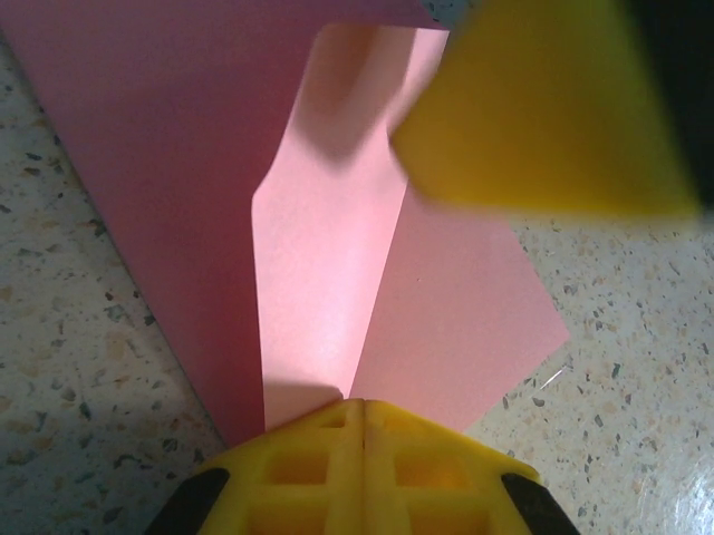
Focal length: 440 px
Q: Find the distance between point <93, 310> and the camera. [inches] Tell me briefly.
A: Looks like 3.2 inches.
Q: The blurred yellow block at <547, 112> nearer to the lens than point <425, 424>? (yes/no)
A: Yes.
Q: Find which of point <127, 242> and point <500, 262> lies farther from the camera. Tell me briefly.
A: That's point <500, 262>.
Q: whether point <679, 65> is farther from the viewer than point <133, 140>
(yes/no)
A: No.
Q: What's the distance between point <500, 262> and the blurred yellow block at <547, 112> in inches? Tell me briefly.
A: Somewhere around 3.2 inches.
